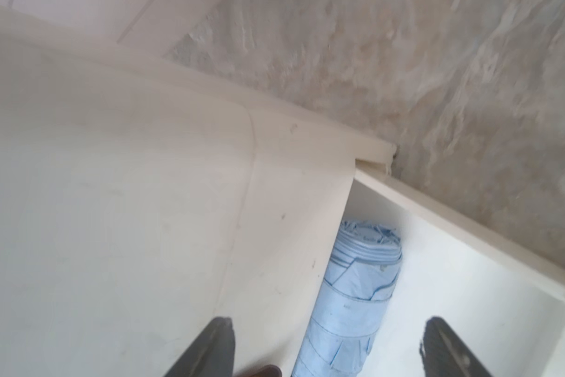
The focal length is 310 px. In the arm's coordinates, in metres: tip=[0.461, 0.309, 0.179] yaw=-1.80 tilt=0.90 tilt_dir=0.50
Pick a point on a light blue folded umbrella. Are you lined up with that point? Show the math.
Light blue folded umbrella: pixel (351, 315)
Going straight down, the gripper lands at: (475, 260)
Offset right in the image ≈ -0.062 m
Offset up in the image ≈ -0.032 m
Image right, in the arm's axes = (cos(yaw), sin(yaw)) = (cos(-1.80), sin(-1.80)) = (-0.227, -0.974)
Image up, in the arm's axes = (-sin(yaw), cos(yaw)) = (0.974, -0.227)
Move = offset right × image right + offset up × image up = -0.062 × (-0.227, -0.974) + (-0.032) × (0.974, -0.227) = (-0.017, 0.068) m
Goal = tip + move = (0.461, 0.309) + (-0.017, 0.068) = (0.444, 0.377) m
Distance to move = √((-0.017)² + 0.068²) = 0.070 m
Lined up (within 0.02 m)? 0.070 ≥ 0.02, so no
